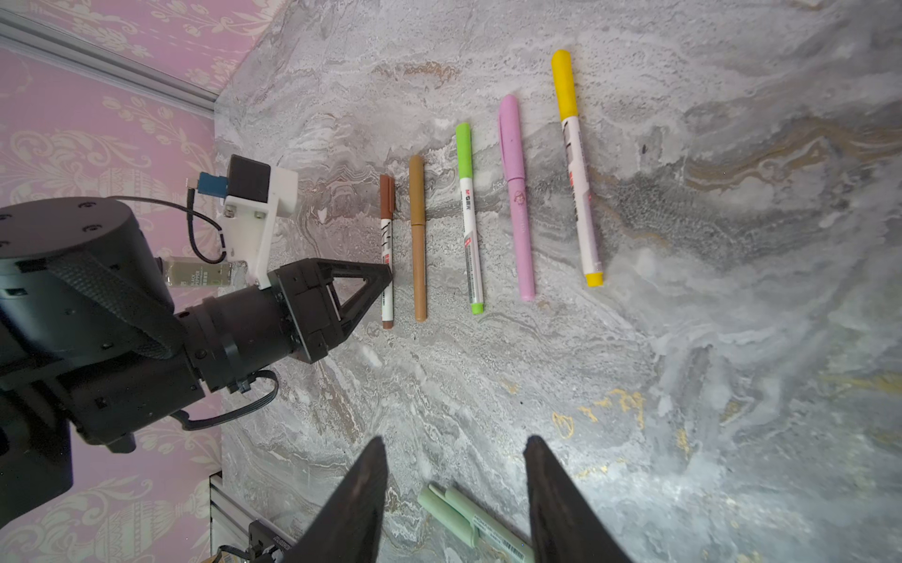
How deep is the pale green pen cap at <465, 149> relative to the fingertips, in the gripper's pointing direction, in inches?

8.0

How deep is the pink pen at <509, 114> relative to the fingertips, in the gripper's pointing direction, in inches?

7.3

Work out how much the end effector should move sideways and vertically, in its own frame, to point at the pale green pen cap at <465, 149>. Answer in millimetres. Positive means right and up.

[12, 58]

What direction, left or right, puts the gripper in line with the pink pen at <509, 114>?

right

